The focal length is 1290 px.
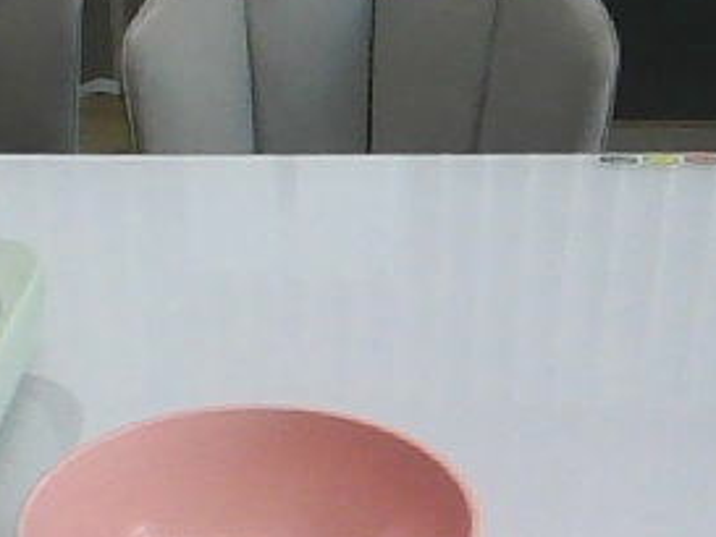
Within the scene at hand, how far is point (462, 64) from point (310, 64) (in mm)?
156

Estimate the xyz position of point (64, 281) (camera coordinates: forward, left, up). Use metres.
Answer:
(0.682, 0.157, -0.007)

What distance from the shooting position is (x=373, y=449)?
41.2 cm

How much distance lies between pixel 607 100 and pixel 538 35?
0.313ft

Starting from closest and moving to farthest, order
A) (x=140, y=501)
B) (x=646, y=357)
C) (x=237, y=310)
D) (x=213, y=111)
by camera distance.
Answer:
(x=140, y=501), (x=646, y=357), (x=237, y=310), (x=213, y=111)

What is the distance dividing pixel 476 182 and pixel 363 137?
0.531m

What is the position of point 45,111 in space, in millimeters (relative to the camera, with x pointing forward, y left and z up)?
(1720, 418, 211)

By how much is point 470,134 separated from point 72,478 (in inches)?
38.89

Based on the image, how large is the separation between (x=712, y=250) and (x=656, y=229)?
0.040 meters

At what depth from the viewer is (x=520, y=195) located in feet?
2.717

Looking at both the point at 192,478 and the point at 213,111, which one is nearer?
the point at 192,478

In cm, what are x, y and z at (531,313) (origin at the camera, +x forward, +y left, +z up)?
(65.7, -8.7, -2.3)

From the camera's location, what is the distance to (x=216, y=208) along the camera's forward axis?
0.802 m

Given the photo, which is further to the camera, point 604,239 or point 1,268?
point 604,239

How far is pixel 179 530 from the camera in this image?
40.8cm

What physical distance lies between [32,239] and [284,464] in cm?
37.2

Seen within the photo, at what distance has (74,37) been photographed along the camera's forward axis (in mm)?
1691

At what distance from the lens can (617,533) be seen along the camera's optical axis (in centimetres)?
46.7

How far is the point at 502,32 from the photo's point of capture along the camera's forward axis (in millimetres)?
1302

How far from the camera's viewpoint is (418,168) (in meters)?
0.882

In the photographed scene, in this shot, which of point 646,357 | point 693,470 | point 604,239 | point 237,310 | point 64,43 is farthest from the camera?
point 64,43

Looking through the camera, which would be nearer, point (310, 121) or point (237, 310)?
point (237, 310)

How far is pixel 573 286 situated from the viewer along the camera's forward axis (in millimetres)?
691
